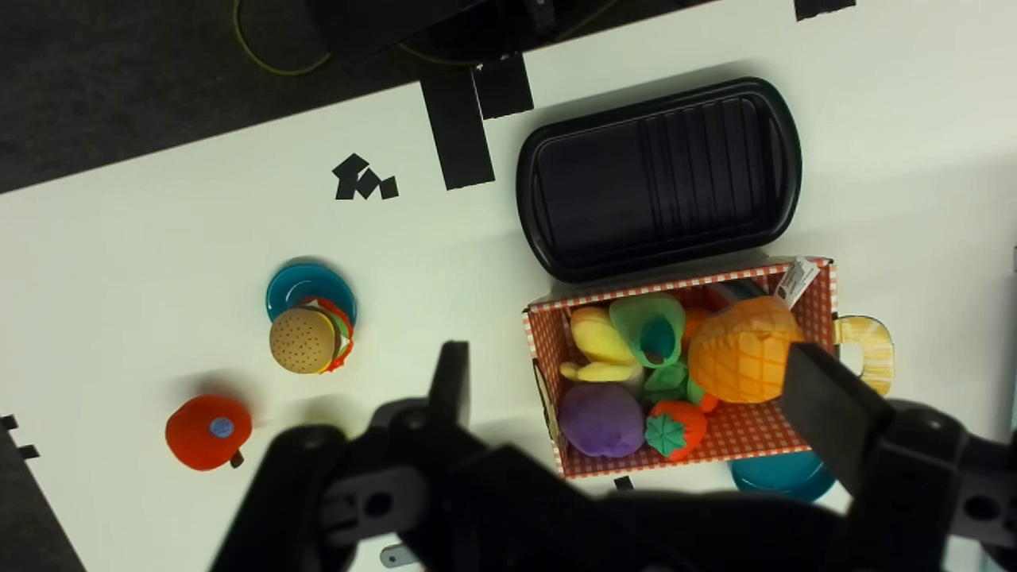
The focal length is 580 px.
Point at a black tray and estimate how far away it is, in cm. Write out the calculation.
Pixel: (658, 181)
Edge pixels: (520, 217), (800, 150)
Span in pixels = sqrt((800 - 520)**2 + (217 - 150)**2) = 288 px
Real span ~ 25.9 cm
Distance from the camera = focal length * real span / span in pixels = 580 * 25.9 / 288 = 52.2 cm
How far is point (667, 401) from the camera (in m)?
0.546
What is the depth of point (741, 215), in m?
0.566
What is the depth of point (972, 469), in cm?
10.9
